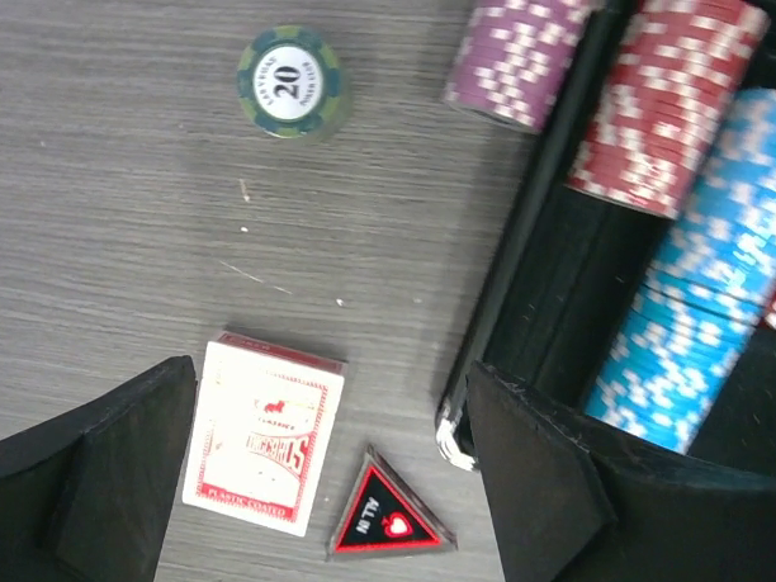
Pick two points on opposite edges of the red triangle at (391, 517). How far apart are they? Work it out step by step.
Physical size ≈ 5.9 cm
Opposite edges: (349, 501), (456, 544)
Apparent size = √((456 - 349)² + (544 - 501)²) = 115 px
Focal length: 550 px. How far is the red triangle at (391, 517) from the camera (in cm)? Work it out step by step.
Distance from the camera = focal length · physical size / apparent size = 550 · 5.9 / 115 = 28.2 cm
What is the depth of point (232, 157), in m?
0.249
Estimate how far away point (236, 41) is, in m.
0.236
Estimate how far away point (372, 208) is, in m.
0.247
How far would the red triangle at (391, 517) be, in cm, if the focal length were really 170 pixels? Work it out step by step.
Distance from the camera = focal length · physical size / apparent size = 170 · 5.9 / 115 = 8.7 cm
